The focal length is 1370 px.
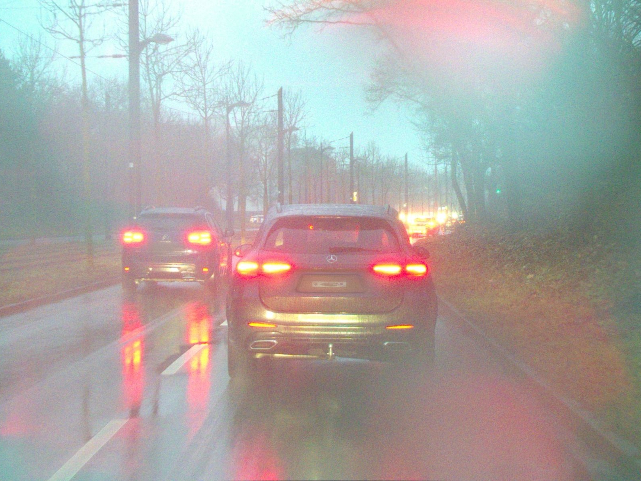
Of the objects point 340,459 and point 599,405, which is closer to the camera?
point 599,405

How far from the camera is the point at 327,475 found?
1115 centimetres

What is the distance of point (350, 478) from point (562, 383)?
6.33 ft

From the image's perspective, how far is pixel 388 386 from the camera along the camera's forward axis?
1119 centimetres

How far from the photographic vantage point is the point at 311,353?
11219 mm

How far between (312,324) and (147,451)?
1.71 metres

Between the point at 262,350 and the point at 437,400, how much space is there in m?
1.48

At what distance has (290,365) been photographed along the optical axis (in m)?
11.2

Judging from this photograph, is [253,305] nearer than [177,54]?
Yes

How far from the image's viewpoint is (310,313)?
36.9 feet

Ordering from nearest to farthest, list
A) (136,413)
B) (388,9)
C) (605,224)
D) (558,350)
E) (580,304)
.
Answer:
(136,413)
(558,350)
(580,304)
(605,224)
(388,9)

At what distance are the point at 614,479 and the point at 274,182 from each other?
425cm

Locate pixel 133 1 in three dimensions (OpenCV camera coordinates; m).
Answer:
(-4.39, -5.56, 32.18)

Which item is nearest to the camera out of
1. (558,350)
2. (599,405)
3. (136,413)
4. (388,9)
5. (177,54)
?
(599,405)

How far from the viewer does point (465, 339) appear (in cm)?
1125

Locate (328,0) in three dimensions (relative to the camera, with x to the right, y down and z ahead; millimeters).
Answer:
(200, -5886, 33841)

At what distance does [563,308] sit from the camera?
56.7ft

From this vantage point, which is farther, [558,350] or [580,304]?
[580,304]

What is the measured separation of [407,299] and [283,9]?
27.1 metres

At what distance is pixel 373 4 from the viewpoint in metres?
33.2

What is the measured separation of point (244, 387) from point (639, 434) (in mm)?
3699

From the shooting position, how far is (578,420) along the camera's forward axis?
30.7 feet

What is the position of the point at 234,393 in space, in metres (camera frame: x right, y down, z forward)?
(-0.71, 1.24, 11.25)
